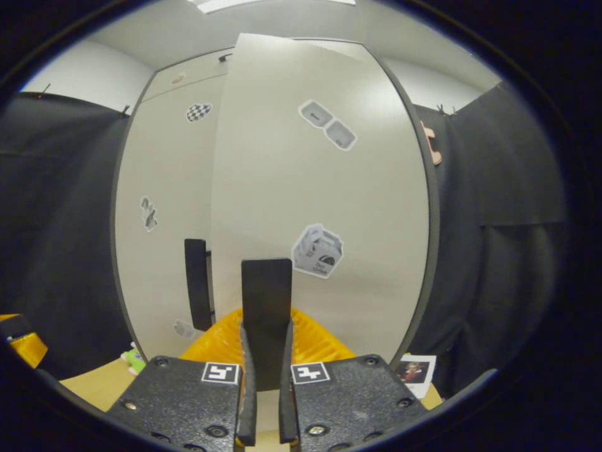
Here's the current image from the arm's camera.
What is the direct line distance between the spot at (121, 128) and the spot at (375, 270), in centimeters? Use a full sentence. A straight line from the spot at (121, 128) to the spot at (375, 270) would be 127.2 centimetres long.
What's the distance from my viewpoint to the spot at (256, 87), in centimeters? Use a full sentence. Measured from the camera, the spot at (256, 87) is 15.4 centimetres away.
What's the range from the camera to the spot at (396, 206), in centimeters? Use a full sentence. The image puts the spot at (396, 206) at a depth of 16.8 centimetres.
